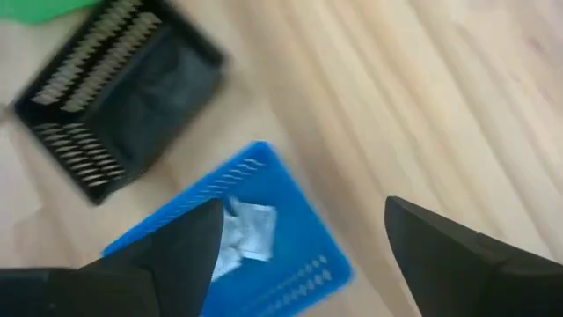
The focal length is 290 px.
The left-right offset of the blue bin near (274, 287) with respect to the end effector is 16 millimeters left.
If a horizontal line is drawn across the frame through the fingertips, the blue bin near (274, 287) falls below it.
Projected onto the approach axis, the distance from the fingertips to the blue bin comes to 98 millimeters.
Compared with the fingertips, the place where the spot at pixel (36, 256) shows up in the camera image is lower.
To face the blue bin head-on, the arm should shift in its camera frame down.
